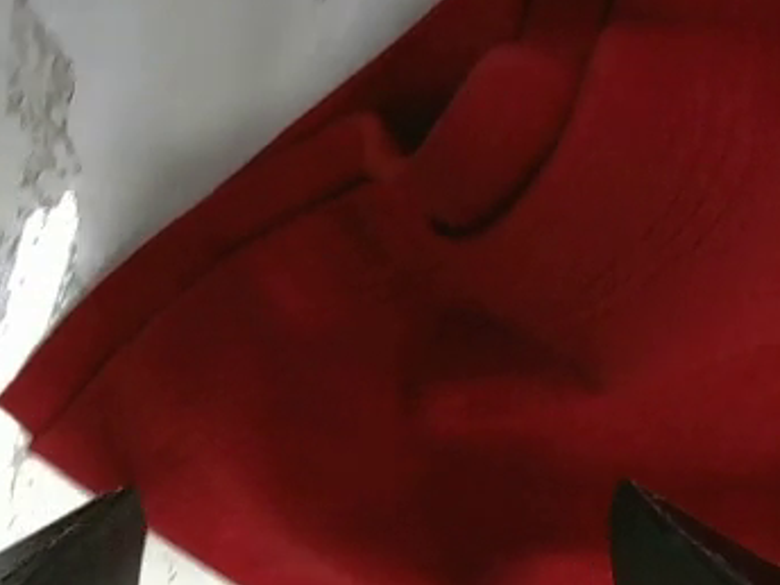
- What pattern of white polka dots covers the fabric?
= No polka dots; it's plain.
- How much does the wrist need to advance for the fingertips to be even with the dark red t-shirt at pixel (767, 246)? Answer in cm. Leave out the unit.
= 3.2
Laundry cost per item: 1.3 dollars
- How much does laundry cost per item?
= Laundry costs 1.3 dollars per item.
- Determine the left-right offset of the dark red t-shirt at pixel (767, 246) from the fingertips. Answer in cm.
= 6.9 right
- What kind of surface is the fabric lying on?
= A shiny, pale surface with grey marks
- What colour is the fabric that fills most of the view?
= The fabric is dark red.
